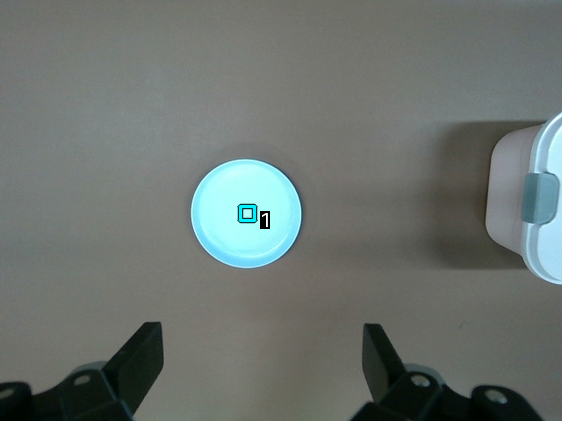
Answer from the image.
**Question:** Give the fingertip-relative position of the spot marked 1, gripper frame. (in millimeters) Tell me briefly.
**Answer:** Go 54 millimeters left, 26 millimeters up and 430 millimeters forward.

